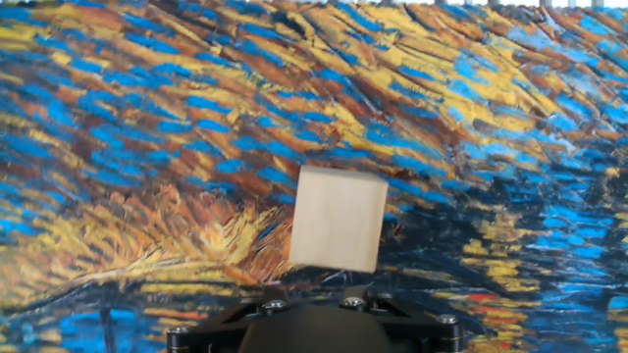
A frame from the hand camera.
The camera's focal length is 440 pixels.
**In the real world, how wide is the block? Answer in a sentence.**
The block is approximately 6.0 cm in width.

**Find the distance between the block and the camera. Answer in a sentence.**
The block lies at roughly 29.9 cm from the camera.

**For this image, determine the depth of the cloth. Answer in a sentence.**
The estimated depth of the cloth from the camera is 34.6 cm.

